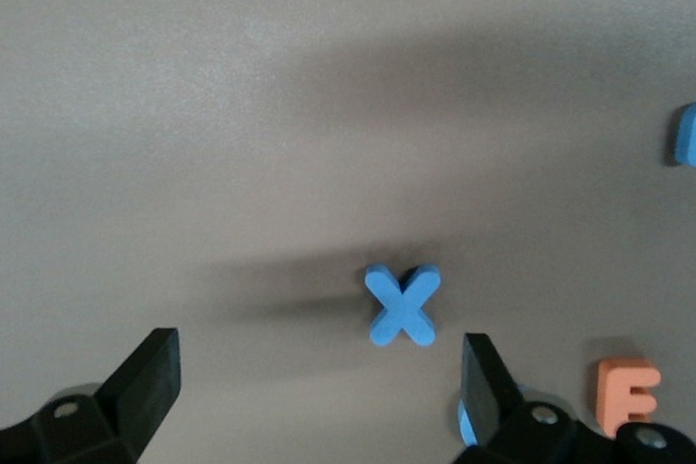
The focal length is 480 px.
Would the orange letter have to move rightward in the image to sit directly above or below the blue plus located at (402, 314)?
Answer: no
Suppose the orange letter gets flicked horizontally so it crosses the whole picture before leaving. Does it go left or right?
Answer: left
